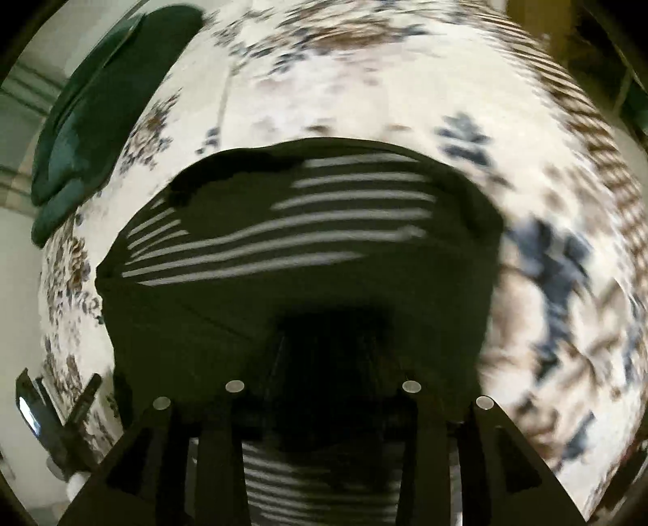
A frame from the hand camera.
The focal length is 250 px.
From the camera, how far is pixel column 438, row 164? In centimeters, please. Around 19 cm
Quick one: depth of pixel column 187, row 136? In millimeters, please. Around 307 mm
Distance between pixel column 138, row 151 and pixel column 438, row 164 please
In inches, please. Around 21 in
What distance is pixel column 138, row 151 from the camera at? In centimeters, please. Around 36 cm
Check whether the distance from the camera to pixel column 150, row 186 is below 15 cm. No
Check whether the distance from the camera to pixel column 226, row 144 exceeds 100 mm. Yes
